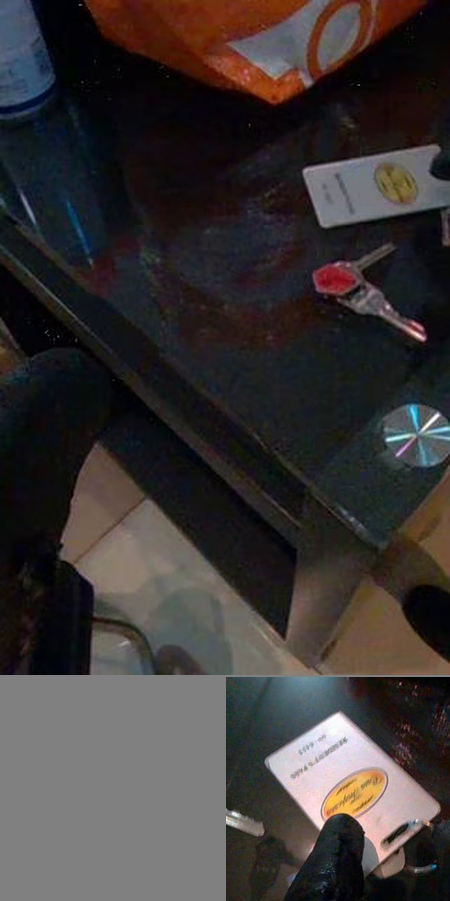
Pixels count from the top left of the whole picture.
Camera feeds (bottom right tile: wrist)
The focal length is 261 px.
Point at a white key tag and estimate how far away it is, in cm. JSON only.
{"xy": [347, 785], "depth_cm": 14.1}
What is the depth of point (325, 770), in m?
0.150
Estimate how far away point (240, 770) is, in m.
0.177
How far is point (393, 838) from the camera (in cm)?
12.2
